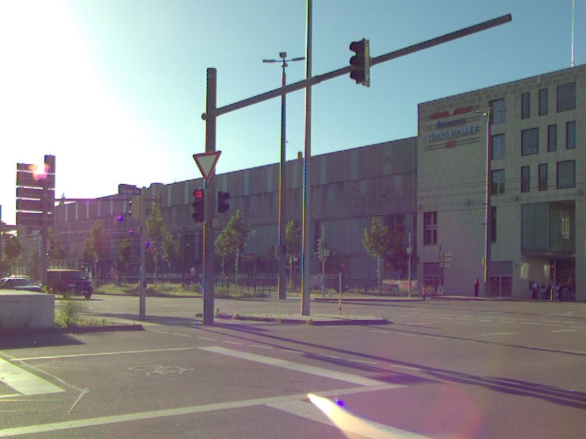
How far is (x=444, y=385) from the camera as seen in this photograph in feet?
27.9

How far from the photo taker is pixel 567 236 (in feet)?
232

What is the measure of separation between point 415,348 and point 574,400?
4.23m

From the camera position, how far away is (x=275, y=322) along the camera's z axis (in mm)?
15821

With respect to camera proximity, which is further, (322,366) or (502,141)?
(502,141)

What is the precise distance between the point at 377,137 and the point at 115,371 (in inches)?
2984

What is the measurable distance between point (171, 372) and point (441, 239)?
227 ft

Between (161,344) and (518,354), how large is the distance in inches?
241

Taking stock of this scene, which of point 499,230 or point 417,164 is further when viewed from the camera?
point 417,164

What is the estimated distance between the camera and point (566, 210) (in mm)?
70834

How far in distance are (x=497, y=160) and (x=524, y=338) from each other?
59736 mm

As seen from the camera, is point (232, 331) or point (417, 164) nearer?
point (232, 331)

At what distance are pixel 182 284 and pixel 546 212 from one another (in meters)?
38.4

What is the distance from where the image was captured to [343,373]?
29.1 feet

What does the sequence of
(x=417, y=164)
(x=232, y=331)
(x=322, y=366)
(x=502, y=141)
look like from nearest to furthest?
(x=322, y=366), (x=232, y=331), (x=502, y=141), (x=417, y=164)

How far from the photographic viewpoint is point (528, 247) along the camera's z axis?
69094 millimetres

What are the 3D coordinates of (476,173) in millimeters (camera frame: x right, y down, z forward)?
(18667, -4409, 73064)

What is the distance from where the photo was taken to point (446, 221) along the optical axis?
74933mm

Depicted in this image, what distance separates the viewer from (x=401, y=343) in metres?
12.6

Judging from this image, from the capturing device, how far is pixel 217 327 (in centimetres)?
1413

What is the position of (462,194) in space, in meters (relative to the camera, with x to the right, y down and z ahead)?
(17.49, -2.40, 73.95)

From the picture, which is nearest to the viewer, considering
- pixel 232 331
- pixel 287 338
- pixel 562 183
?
pixel 287 338

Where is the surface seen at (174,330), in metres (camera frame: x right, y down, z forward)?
(-2.39, 2.15, 12.83)
